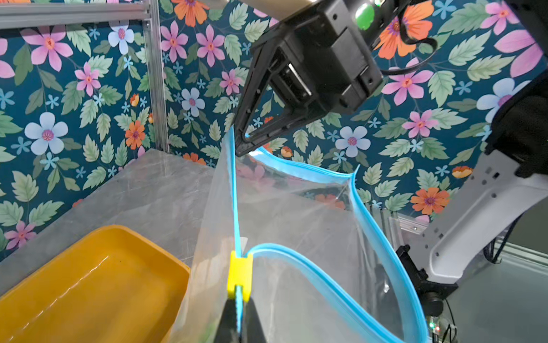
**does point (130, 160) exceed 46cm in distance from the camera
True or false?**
true

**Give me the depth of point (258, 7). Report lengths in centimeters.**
18.2cm

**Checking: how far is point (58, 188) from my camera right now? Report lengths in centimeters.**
50.6cm

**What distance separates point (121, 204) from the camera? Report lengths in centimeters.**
59.4cm

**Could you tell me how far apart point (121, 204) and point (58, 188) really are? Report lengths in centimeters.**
14.1cm

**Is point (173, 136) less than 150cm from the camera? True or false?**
true

